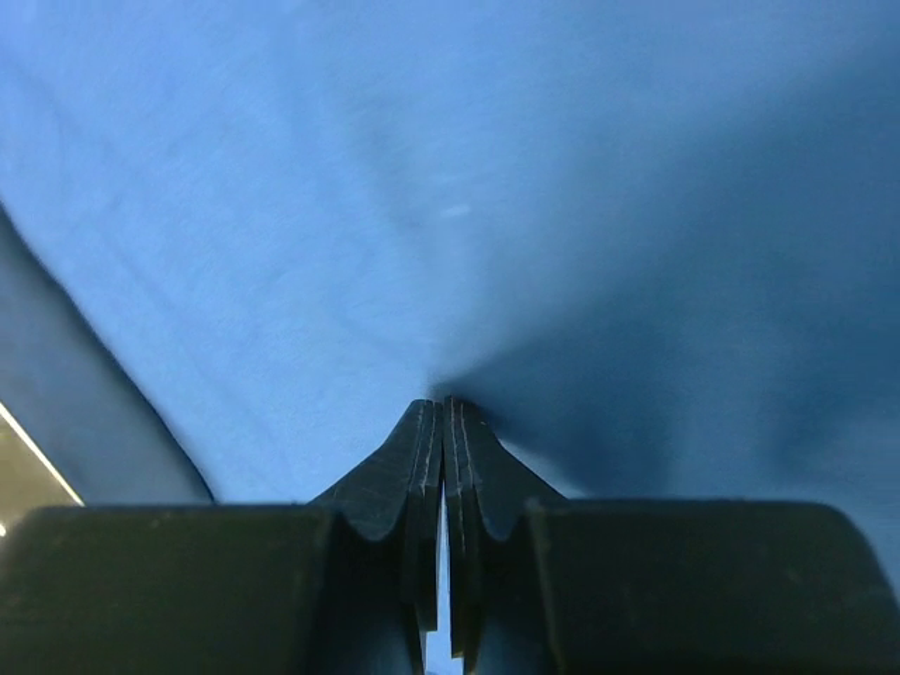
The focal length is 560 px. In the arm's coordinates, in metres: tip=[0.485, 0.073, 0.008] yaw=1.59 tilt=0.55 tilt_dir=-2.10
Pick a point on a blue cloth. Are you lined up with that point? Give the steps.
Blue cloth: at (605, 221)
Spot straight below the gripper: (443, 396)
Offset right in the image: about 0.035 m
Offset up in the image: about 0.058 m
Image right, in the arm's axes = (cos(yaw), sin(yaw)) = (cos(1.59), sin(1.59)) = (-0.019, 1.000)
Image up, in the arm's axes = (-sin(yaw), cos(yaw)) = (-1.000, -0.019)
Move = offset right * image right + offset up * image up = 0.035 * (-0.019, 1.000) + 0.058 * (-1.000, -0.019) = (-0.059, 0.034) m
Goal = tip + move = (0.485, 0.073) + (-0.059, 0.034) = (0.426, 0.107) m
Length of the move = sqrt((-0.059)^2 + 0.034^2) = 0.068 m
Lined up (within 0.02 m)? 0.068 >= 0.02, so no
